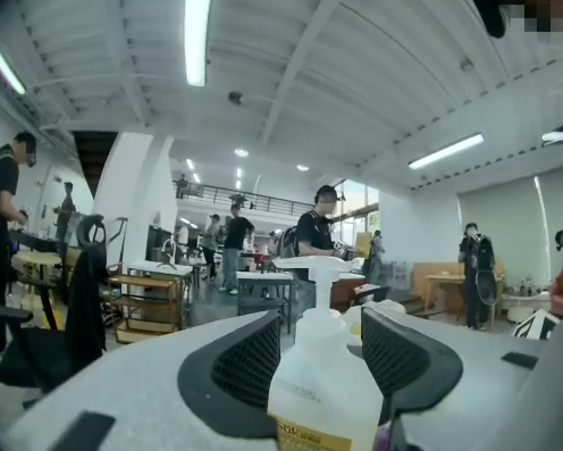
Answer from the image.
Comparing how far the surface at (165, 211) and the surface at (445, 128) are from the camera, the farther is the surface at (165, 211).
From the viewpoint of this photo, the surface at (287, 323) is 7 feet away.
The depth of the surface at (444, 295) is 8 feet.
